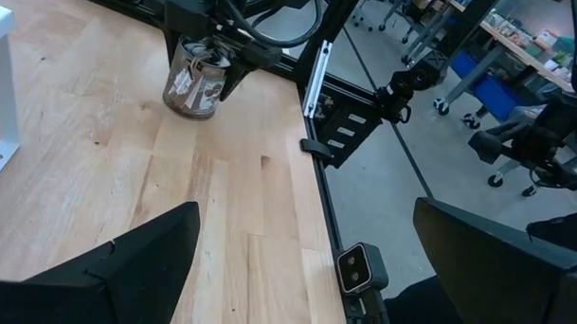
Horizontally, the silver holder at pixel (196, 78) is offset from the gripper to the left.
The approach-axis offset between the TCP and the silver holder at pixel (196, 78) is 0.30 m.
